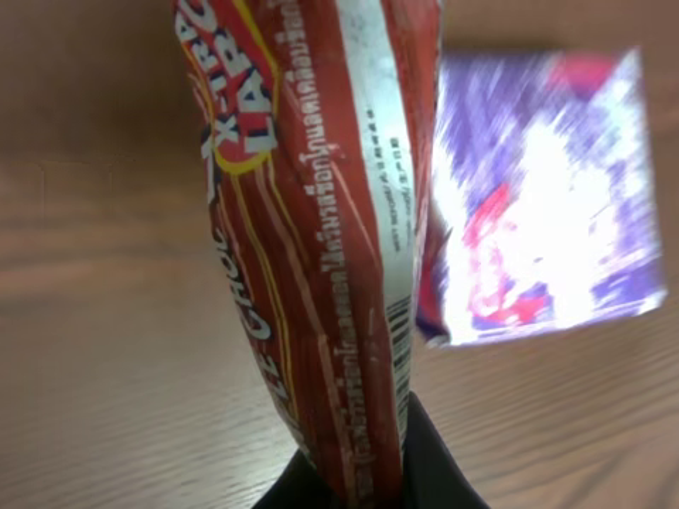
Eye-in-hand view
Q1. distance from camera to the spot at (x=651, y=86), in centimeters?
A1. 27.2 centimeters

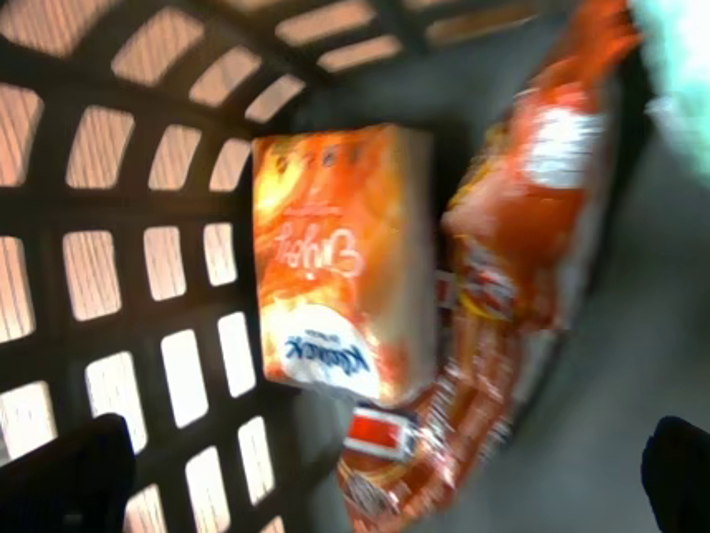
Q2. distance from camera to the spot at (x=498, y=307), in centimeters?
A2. 14.6 centimeters

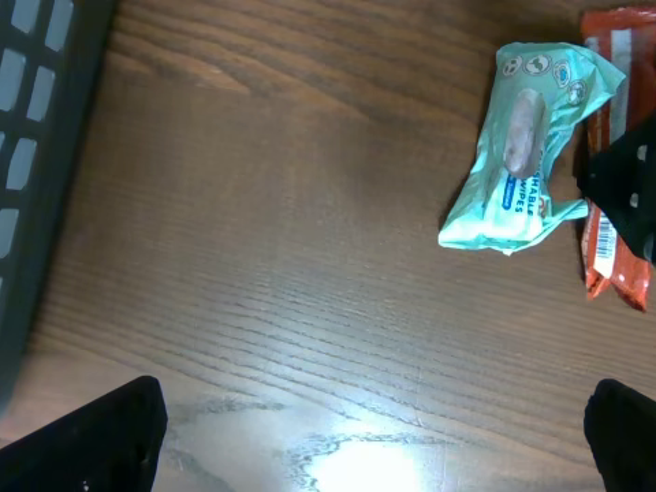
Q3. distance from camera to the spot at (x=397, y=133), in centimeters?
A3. 26.4 centimeters

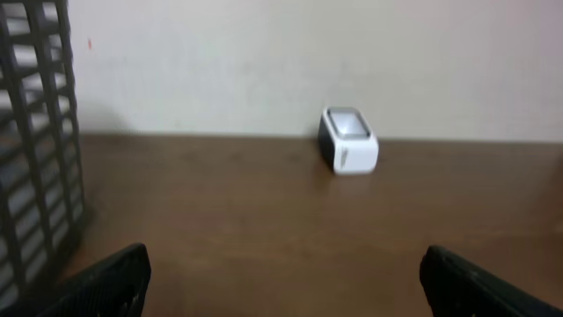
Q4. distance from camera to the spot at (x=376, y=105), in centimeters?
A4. 63.8 centimeters

